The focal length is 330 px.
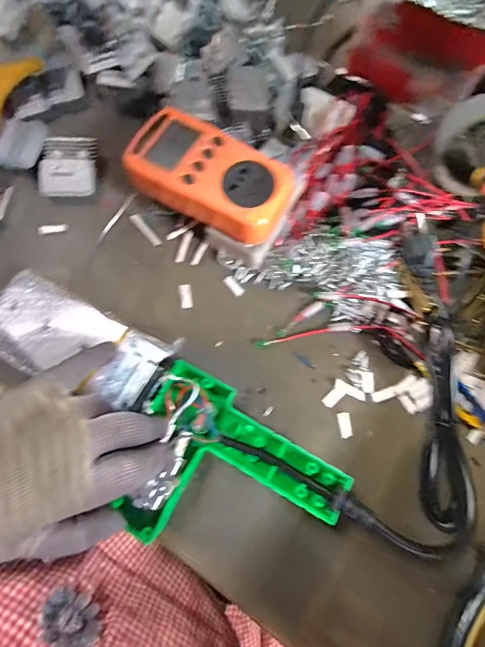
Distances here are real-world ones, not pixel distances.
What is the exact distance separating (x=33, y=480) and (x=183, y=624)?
5.69 inches

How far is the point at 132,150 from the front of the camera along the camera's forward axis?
26.2 cm

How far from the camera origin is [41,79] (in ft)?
1.09

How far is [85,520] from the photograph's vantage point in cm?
20.3

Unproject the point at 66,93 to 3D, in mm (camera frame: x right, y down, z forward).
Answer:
(-182, -239, 344)

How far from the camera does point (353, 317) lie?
0.969 ft

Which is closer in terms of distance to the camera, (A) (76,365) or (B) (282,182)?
(A) (76,365)

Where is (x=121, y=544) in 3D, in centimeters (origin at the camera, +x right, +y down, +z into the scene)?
(-9.1, 16.6, 25.0)

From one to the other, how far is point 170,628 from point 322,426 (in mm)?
166

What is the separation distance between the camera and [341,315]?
0.970 ft

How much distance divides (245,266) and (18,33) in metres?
0.32

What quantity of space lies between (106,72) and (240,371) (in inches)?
12.70

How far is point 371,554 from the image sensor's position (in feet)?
0.80

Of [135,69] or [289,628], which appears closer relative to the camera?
[289,628]

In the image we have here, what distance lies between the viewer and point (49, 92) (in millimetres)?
336

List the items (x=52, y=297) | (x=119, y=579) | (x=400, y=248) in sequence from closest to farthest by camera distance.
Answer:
1. (x=119, y=579)
2. (x=52, y=297)
3. (x=400, y=248)

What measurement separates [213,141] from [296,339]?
0.573 ft

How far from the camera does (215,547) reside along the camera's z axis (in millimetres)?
247

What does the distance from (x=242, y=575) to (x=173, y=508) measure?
6.9cm

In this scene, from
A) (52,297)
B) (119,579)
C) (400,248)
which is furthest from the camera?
(400,248)

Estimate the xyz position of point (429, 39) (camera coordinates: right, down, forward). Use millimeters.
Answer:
(171, -260, 304)

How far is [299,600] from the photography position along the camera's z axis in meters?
0.24
